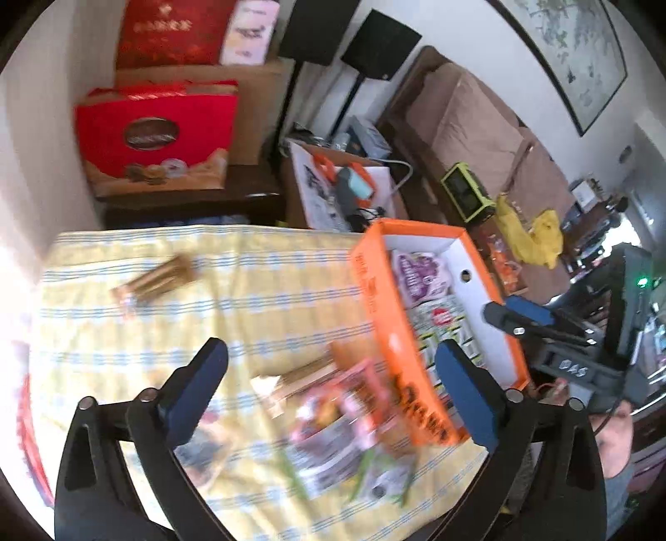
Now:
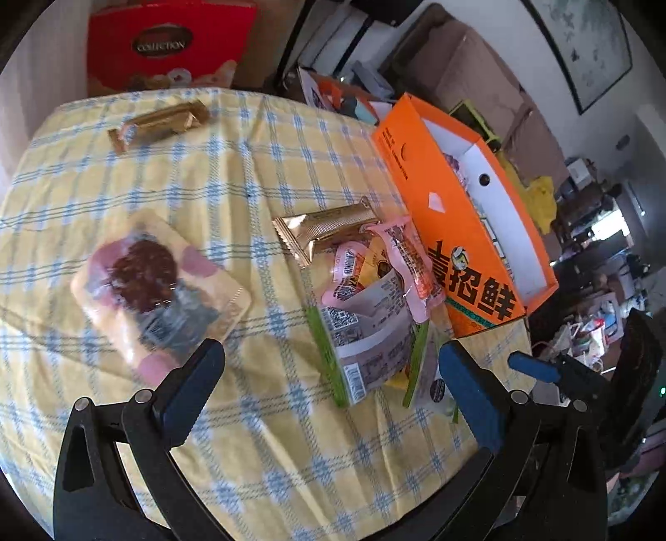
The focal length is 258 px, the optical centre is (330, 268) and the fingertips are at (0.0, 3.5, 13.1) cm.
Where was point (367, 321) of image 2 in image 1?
[320, 456]
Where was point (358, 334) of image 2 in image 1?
[312, 464]
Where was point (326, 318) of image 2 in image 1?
[290, 455]
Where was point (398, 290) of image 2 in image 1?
[347, 432]
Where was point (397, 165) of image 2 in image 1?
[368, 295]
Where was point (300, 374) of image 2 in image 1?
[276, 481]
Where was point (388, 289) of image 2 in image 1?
[339, 431]
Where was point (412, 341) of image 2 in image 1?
[359, 460]
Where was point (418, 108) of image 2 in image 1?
[389, 229]
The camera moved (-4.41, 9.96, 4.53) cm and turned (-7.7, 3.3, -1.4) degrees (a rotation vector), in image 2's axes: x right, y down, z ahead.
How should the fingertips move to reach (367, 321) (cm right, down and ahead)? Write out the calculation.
Match in image 1: (320, 456)
Lens distortion: too large to triangulate
Depth ≈ 14.1 cm
Right of the camera = (x − centre x) × depth / focal length = (367 − 330) × 14.1 / 258 = 2.0 cm
Down from the camera = (y − centre y) × depth / focal length = (321 − 268) × 14.1 / 258 = 2.9 cm
Offset = (right, down, depth) − fingertips = (2.0, 2.9, 14.1) − (0.0, 3.5, 13.1) = (2.0, -0.6, 1.0) cm
Between the fingers? maybe
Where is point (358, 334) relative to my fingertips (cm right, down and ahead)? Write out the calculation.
Match in image 1: (312, 464)
Lens distortion: too large to triangulate
Depth ≈ 13.8 cm
Right of the camera = (x − centre x) × depth / focal length = (358 − 330) × 13.8 / 258 = 1.5 cm
Down from the camera = (y − centre y) × depth / focal length = (334 − 268) × 13.8 / 258 = 3.5 cm
Offset = (right, down, depth) − fingertips = (1.5, 3.5, 13.8) − (0.0, 3.5, 13.1) = (1.5, 0.0, 0.7) cm
Between the fingers? maybe
